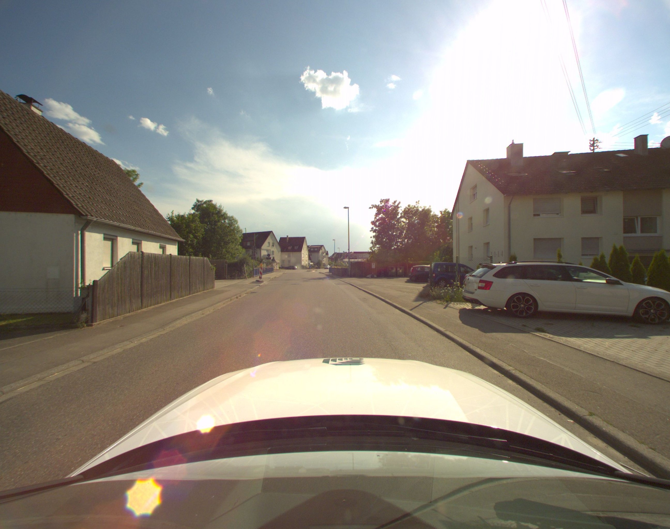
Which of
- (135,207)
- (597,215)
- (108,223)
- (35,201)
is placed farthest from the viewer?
(597,215)

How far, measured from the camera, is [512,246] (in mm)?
16919

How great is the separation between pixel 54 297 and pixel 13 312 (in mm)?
957

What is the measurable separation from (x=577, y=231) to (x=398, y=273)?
16898mm

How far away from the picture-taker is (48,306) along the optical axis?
22.9ft

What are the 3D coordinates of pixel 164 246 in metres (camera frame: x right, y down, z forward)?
(-8.97, -0.86, 12.84)

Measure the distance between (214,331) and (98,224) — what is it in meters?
4.98

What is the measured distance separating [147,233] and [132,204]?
101 inches

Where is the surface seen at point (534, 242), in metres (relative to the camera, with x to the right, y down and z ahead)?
(12.95, -1.33, 16.69)

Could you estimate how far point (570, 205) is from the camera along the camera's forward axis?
53.7ft

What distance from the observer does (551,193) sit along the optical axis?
16447 mm

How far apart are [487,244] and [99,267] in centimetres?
2336

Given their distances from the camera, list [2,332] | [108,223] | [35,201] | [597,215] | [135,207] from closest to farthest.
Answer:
[2,332], [35,201], [108,223], [135,207], [597,215]

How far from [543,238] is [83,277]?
76.7ft

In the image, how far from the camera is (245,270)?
92.6ft

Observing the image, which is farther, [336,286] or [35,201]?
[336,286]

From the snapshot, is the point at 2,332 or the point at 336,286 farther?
the point at 336,286

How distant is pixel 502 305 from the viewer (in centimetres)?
653

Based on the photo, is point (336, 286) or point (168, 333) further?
point (336, 286)

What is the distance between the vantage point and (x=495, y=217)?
18.5m

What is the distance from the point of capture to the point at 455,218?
28315 mm

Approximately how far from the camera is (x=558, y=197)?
16.7 m

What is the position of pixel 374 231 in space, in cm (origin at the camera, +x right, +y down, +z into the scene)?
(572, -513, 4133)
